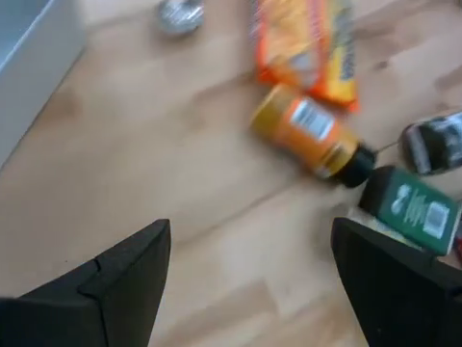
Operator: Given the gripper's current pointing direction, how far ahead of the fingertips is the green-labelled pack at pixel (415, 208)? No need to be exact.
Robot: 17 cm
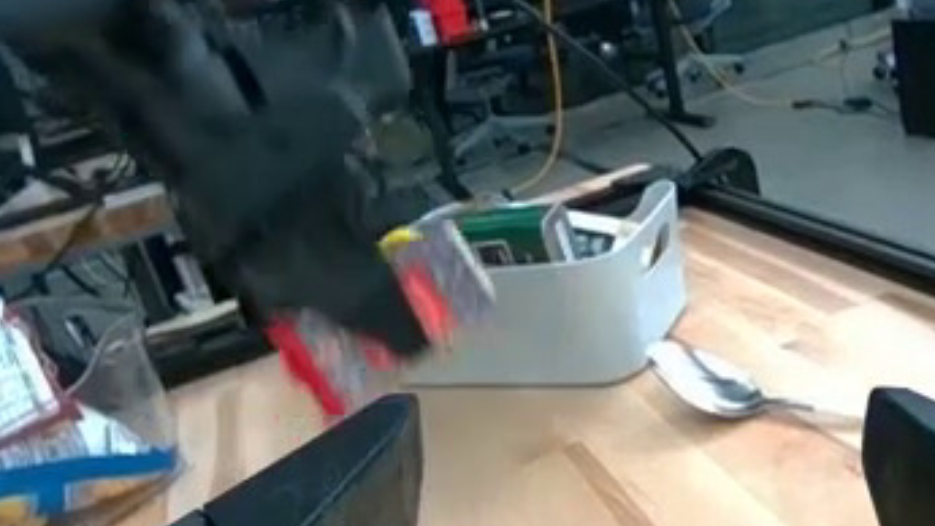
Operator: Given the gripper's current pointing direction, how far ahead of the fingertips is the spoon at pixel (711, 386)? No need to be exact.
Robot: 32 cm
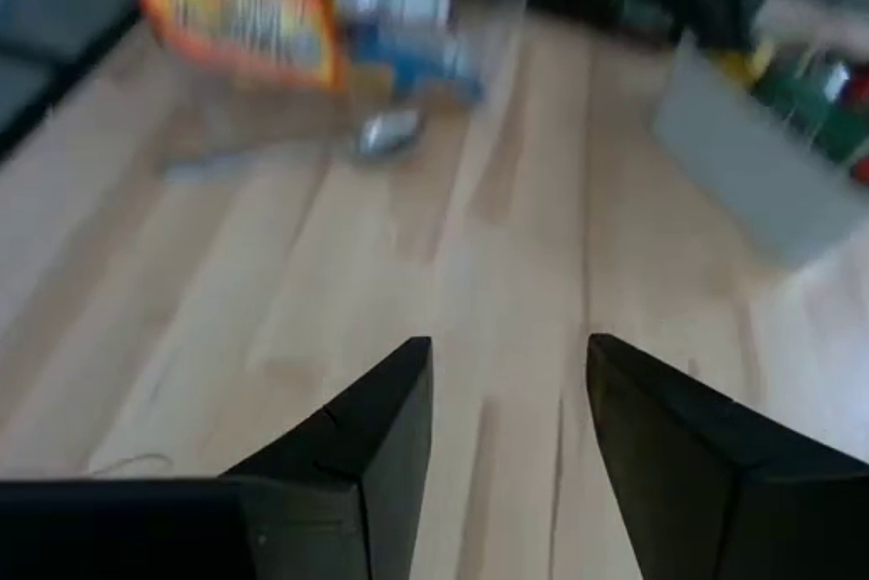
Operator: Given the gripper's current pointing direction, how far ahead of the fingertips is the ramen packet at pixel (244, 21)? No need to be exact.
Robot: 27 cm
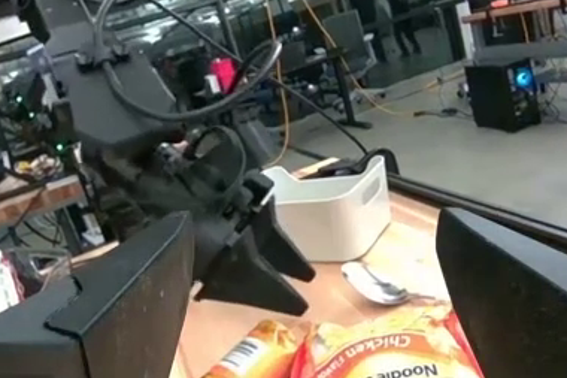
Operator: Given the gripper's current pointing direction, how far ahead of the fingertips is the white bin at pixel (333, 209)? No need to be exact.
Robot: 38 cm
